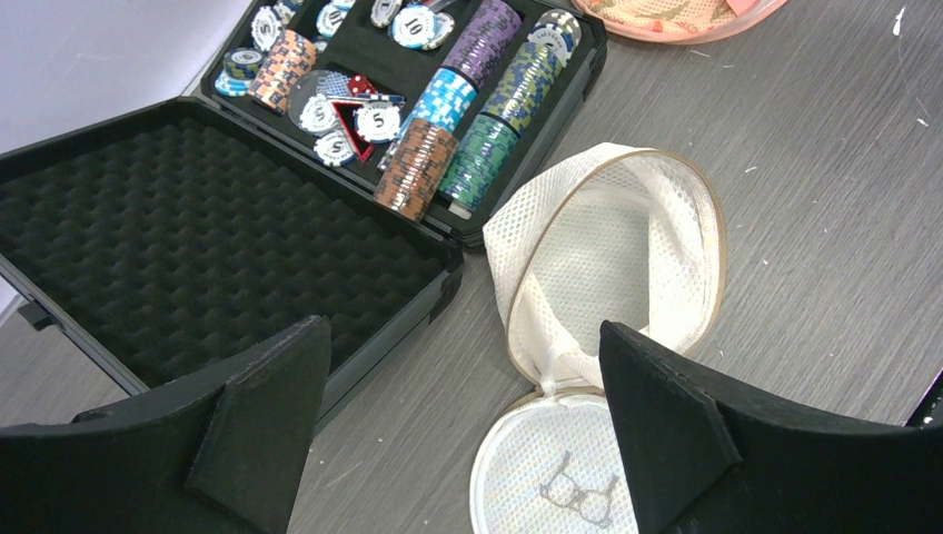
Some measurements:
State the distance between the gripper fingertips and the laundry bag @ [607, 241]. -> approx 27.3 centimeters
